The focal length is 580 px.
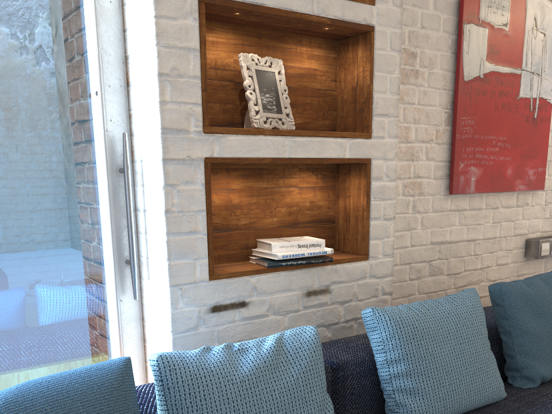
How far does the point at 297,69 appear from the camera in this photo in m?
2.17

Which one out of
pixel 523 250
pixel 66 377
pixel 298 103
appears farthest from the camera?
pixel 523 250

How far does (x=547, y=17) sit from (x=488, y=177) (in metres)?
0.83

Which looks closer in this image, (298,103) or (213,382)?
(213,382)

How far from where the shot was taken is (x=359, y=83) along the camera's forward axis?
7.17 ft

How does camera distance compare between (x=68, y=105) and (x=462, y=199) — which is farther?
(x=462, y=199)

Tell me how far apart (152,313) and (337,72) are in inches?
44.5

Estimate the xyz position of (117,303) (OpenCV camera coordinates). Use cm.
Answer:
(-51, 31, 184)

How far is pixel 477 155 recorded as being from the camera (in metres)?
2.75

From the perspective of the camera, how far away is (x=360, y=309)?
218 centimetres

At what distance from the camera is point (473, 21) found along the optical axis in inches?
105

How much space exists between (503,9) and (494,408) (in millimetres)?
1799

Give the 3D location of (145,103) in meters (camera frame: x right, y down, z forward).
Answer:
(-0.38, -0.29, 1.76)

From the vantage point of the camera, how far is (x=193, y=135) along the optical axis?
1751 mm

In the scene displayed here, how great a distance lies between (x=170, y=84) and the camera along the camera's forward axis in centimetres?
171

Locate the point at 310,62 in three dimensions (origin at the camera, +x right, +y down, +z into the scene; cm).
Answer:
(12, -51, 221)

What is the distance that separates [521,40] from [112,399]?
8.26 ft

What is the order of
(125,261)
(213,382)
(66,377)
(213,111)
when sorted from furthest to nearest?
(213,111), (125,261), (213,382), (66,377)

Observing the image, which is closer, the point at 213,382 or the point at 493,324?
the point at 213,382

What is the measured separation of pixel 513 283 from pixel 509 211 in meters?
0.91

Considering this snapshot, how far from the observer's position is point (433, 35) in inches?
101

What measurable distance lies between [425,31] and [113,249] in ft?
5.18

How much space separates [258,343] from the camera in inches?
61.0
